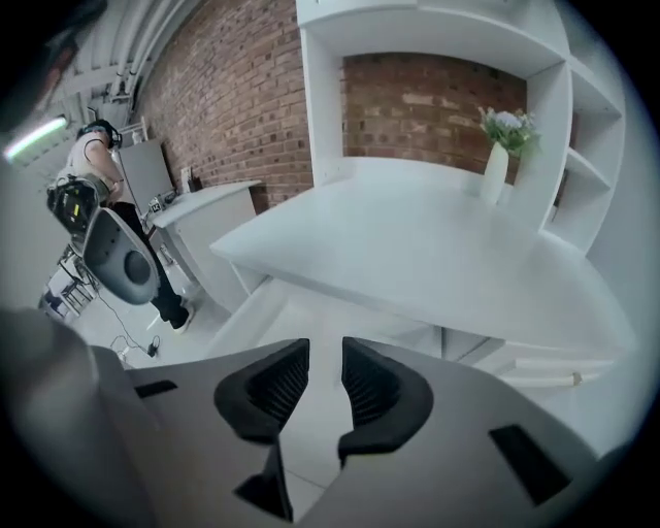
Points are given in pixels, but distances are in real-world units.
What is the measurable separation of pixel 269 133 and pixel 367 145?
1.715ft

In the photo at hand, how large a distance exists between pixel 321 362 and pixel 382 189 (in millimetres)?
453

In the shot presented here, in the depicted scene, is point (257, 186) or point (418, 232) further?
point (257, 186)

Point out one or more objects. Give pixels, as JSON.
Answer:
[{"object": "person", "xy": [88, 174]}]

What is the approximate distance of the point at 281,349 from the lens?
8.4cm

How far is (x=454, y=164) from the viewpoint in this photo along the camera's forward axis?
17.73 inches

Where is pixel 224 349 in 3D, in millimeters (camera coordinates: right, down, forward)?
(-176, 149, 211)

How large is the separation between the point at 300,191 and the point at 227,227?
1.449ft

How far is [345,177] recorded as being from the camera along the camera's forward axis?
552 mm

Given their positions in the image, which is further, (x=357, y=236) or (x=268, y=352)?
(x=357, y=236)

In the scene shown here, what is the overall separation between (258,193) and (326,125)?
2.299 ft

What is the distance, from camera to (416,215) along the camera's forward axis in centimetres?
27.0

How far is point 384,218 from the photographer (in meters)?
0.260

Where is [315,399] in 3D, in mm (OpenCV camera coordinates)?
(-23, 227, 203)

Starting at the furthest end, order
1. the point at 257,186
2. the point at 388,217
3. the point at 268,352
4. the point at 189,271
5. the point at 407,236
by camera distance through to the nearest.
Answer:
the point at 189,271 → the point at 257,186 → the point at 388,217 → the point at 407,236 → the point at 268,352

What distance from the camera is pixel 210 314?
931 mm

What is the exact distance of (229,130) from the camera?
0.705 metres

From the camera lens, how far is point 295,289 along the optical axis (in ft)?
1.111
